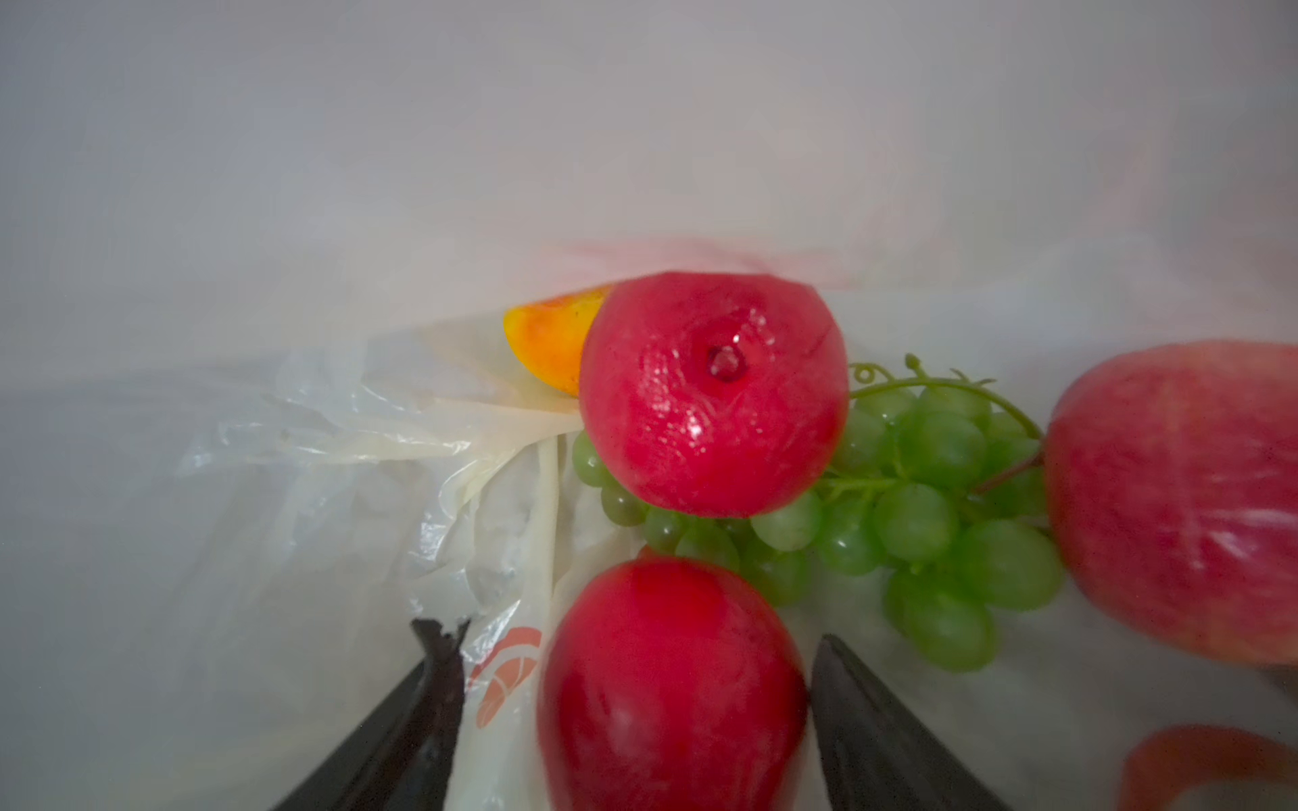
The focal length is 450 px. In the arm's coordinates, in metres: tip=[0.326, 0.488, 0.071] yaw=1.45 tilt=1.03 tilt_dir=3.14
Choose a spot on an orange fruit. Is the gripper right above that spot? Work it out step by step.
Orange fruit: pixel (547, 328)
Going straight down, the gripper lands at: (641, 662)
Error right in the picture: about -0.031 m
Error up in the picture: about 0.090 m
Picture right, in the arm's axes = (cos(yaw), sin(yaw)) = (cos(1.45), sin(1.45)) = (0.121, 0.993)
Picture up, in the arm's axes = (-sin(yaw), cos(yaw)) = (-0.993, 0.121)
Move = error right * picture right + error up * picture up = -0.031 * (0.121, 0.993) + 0.090 * (-0.993, 0.121) = (-0.093, -0.020) m
New position = tip + move = (0.326, 0.488) + (-0.093, -0.020) = (0.233, 0.468) m
Distance to move = sqrt((-0.093)^2 + (-0.020)^2) = 0.095 m
Lined up (within 0.02 m)? 0.095 >= 0.02, so no
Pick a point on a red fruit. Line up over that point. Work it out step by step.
Red fruit: pixel (714, 359)
Going straight down, the gripper lands at: (641, 662)
Error right in the picture: about 0.020 m
Error up in the picture: about 0.041 m
Picture right, in the arm's axes = (cos(yaw), sin(yaw)) = (cos(1.45), sin(1.45)) = (0.121, 0.993)
Picture up, in the arm's axes = (-sin(yaw), cos(yaw)) = (-0.993, 0.121)
Move = error right * picture right + error up * picture up = 0.020 * (0.121, 0.993) + 0.041 * (-0.993, 0.121) = (-0.038, 0.025) m
New position = tip + move = (0.326, 0.488) + (-0.038, 0.025) = (0.288, 0.513) m
Distance to move = sqrt((-0.038)^2 + 0.025^2) = 0.045 m
Lined up to begin with (within 0.02 m)? 0.045 >= 0.02, so no
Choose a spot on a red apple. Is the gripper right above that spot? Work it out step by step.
Red apple: pixel (1173, 426)
Going straight down, the gripper lands at: (641, 662)
Error right in the picture: about 0.107 m
Error up in the picture: about 0.036 m
Picture right, in the arm's axes = (cos(yaw), sin(yaw)) = (cos(1.45), sin(1.45)) = (0.121, 0.993)
Picture up, in the arm's axes = (-sin(yaw), cos(yaw)) = (-0.993, 0.121)
Move = error right * picture right + error up * picture up = 0.107 * (0.121, 0.993) + 0.036 * (-0.993, 0.121) = (-0.023, 0.111) m
New position = tip + move = (0.326, 0.488) + (-0.023, 0.111) = (0.303, 0.599) m
Distance to move = sqrt((-0.023)^2 + 0.111^2) = 0.113 m
Lined up (within 0.02 m)? 0.113 >= 0.02, so no
